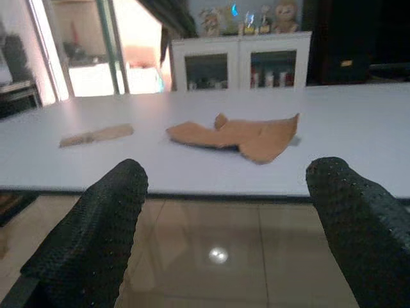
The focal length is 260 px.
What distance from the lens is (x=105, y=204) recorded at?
7.0 centimetres

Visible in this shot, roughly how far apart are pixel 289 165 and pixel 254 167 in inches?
2.03

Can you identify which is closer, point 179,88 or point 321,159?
point 321,159

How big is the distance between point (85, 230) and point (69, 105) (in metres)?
0.934

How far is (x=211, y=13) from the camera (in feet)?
4.508

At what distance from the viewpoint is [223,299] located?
90.2 centimetres

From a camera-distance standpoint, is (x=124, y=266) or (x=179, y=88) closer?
(x=124, y=266)

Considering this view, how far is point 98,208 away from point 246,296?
97.7 cm

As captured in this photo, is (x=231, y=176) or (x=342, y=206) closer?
(x=342, y=206)

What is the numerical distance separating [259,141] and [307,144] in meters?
0.082

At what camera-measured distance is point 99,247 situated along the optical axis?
0.064 m

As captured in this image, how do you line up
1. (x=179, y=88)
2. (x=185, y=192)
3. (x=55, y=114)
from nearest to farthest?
1. (x=185, y=192)
2. (x=55, y=114)
3. (x=179, y=88)

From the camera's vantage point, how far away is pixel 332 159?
3.64 inches

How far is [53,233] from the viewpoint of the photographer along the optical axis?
0.202 feet

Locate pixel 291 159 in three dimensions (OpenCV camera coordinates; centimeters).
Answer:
(12.7, 0.8, 38.9)

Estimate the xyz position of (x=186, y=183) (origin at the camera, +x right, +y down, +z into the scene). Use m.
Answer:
(-0.027, 0.039, 0.356)

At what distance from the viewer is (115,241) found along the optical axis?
0.238 ft

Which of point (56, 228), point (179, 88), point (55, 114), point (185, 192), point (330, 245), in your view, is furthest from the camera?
point (179, 88)

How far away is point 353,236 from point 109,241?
0.219ft

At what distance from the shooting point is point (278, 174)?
35.5 centimetres

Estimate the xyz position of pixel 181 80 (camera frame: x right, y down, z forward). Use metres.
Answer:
(-0.128, -0.382, 1.337)

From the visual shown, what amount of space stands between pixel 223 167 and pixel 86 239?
0.329 metres

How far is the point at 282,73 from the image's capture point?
4.269ft
